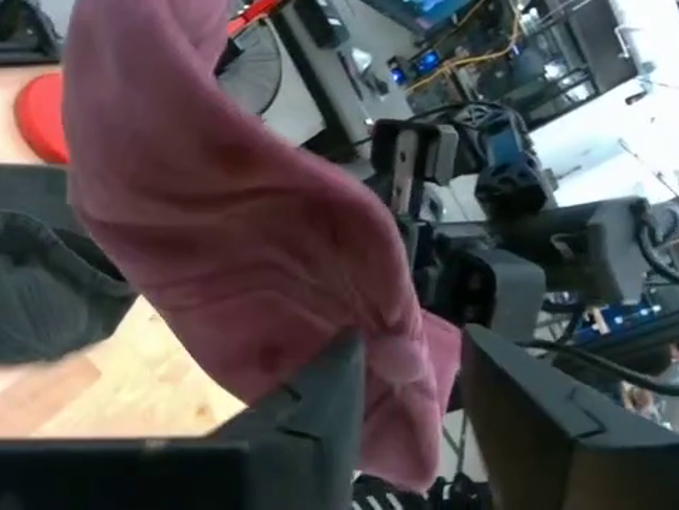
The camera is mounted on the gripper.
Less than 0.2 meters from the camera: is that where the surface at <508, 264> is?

No

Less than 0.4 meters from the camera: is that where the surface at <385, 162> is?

Yes

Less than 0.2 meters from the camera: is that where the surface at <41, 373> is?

No

